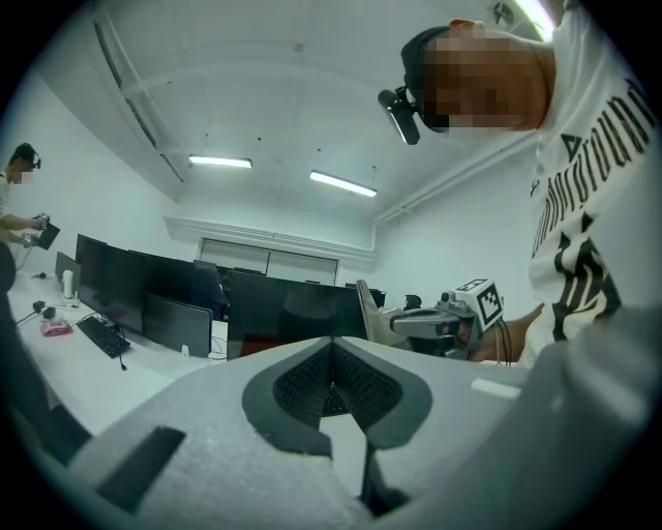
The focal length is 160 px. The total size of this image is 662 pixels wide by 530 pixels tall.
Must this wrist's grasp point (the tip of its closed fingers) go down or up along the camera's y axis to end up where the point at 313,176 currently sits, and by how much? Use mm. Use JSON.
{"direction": "up", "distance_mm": 1457}

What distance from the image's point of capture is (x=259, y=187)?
339.9 cm

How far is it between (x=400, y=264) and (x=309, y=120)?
10.368 feet

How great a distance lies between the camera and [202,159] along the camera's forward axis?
1874 mm

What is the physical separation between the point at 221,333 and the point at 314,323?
83.6cm

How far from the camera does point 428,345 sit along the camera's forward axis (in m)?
0.210

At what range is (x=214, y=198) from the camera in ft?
10.216

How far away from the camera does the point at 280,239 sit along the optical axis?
131.95 inches

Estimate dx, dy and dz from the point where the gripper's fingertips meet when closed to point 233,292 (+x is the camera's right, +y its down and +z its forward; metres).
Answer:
(-0.345, 0.049, 0.370)

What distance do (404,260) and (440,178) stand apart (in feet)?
5.673

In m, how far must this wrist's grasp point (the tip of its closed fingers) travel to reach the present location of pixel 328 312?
0.493

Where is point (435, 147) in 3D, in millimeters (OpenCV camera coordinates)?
(1668, -1844, 1889)

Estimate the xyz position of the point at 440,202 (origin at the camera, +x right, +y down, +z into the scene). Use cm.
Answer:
(198.0, -110.2, 242.0)

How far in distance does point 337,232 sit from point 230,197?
2.782 metres

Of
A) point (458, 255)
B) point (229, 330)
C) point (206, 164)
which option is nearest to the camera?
point (229, 330)

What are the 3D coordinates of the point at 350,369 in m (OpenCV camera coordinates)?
(0.011, 0.064, 0.083)

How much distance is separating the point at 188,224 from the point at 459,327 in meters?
4.388

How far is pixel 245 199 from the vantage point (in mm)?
3313

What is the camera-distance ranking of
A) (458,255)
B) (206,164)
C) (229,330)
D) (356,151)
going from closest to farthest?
1. (229,330)
2. (458,255)
3. (356,151)
4. (206,164)

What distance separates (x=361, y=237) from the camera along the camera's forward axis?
3977mm

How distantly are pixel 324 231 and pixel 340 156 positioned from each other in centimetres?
172.1

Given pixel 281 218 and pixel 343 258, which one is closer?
pixel 281 218

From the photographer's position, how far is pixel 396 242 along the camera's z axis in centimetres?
348.2

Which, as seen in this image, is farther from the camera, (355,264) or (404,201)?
(355,264)

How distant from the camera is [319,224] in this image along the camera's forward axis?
3722 mm

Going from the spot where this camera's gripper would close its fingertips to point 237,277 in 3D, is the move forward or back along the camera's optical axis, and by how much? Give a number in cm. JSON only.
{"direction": "forward", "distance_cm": 37.6}
